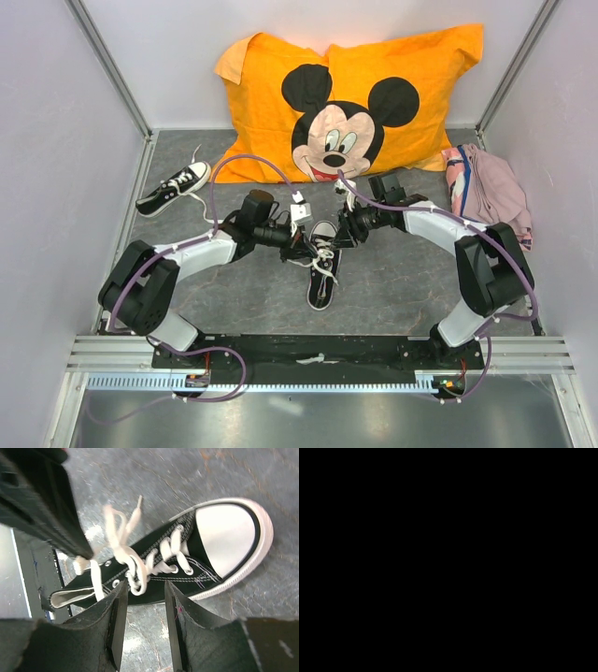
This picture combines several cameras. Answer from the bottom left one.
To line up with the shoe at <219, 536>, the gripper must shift right.
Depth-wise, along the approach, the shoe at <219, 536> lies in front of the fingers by 3.7 cm.
